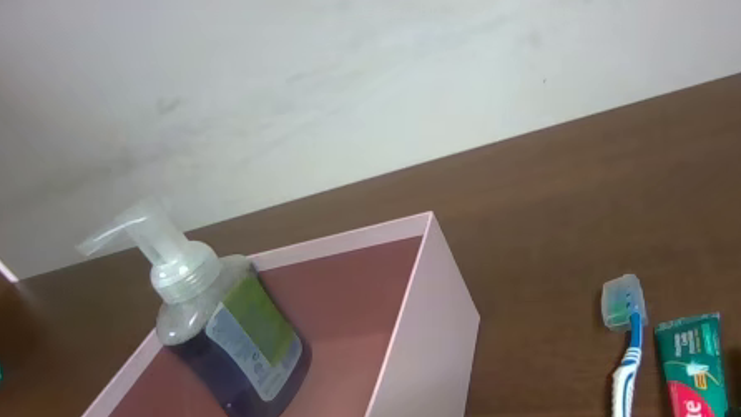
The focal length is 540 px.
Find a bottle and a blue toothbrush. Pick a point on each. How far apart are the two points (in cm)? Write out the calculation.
Bottle: at (225, 329), depth ~ 34.4 cm
Blue toothbrush: at (623, 309), depth ~ 32.0 cm
Difference across the image ~ 24.6 cm
Depth difference = 34.4 - 32.0 = 2.4 cm
Straight-line distance = sqrt(difference across the image**2 + depth difference**2) = sqrt(24.6**2 + 2.4**2) = 24.7 cm
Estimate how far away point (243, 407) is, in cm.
36.8
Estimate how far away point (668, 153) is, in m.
0.47
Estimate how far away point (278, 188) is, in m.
0.73
